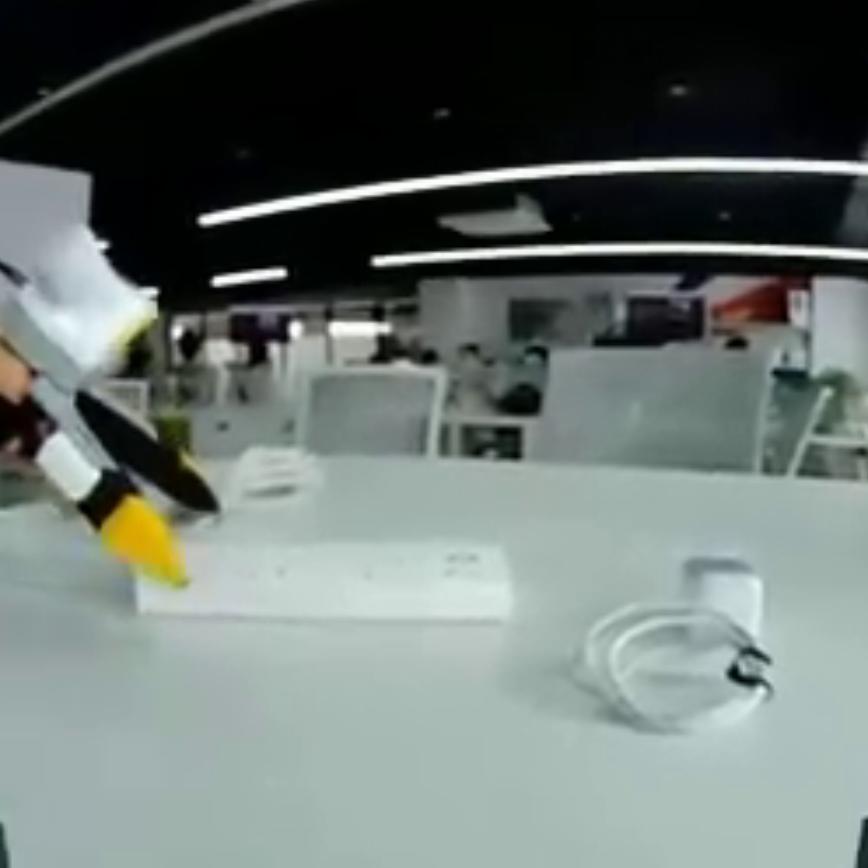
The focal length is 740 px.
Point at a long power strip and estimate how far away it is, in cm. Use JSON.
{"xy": [239, 582], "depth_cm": 39.0}
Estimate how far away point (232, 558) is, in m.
0.402
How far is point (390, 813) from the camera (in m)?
0.209
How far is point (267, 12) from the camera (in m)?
2.791
